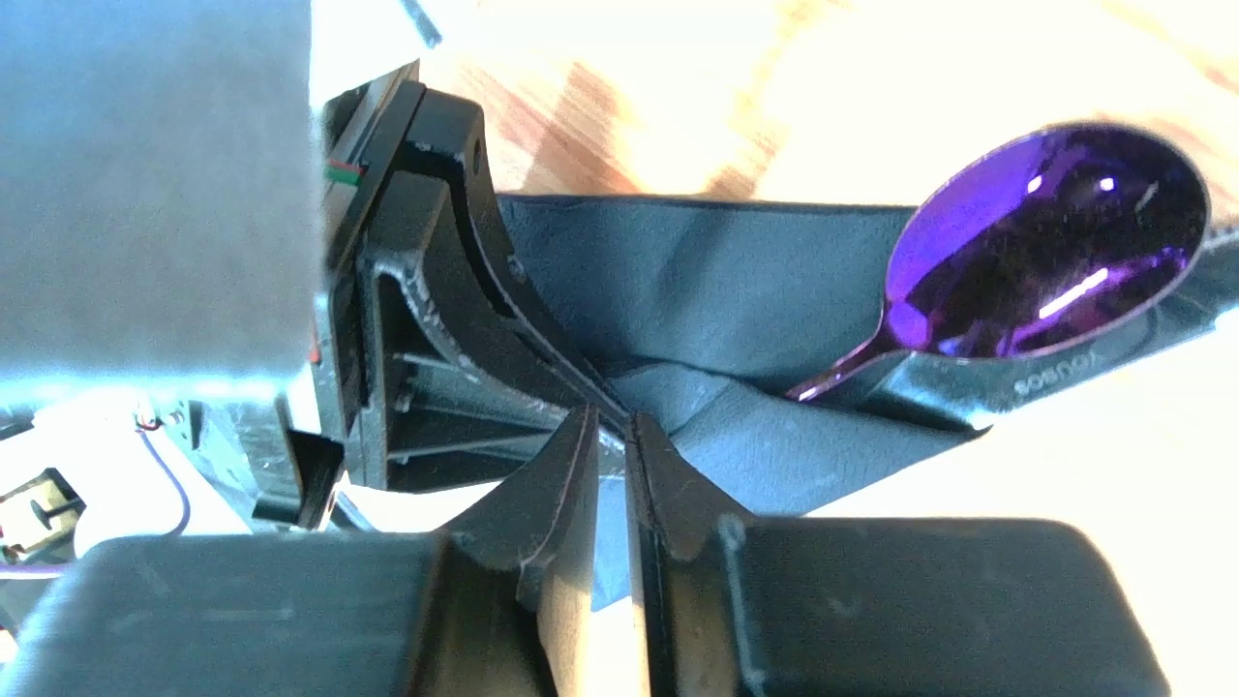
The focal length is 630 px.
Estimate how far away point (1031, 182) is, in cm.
11.0
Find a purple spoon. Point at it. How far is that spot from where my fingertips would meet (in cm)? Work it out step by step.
Where the fingertips would meet: pixel (608, 418), depth ~ 14.9 cm
Purple spoon: pixel (1051, 240), depth ~ 11.0 cm
Ahead = object depth - fingertip depth = 11.0 - 14.9 = -3.9 cm
Right of the fingertips ~ 7.9 cm
Down from the fingertips ~ -3.6 cm
Total distance = sqrt(ahead**2 + right**2 + down**2) = sqrt((-3.9)**2 + 7.9**2 + (-3.6)**2) = 9.5 cm
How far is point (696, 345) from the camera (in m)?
0.178
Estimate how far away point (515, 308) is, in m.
0.149
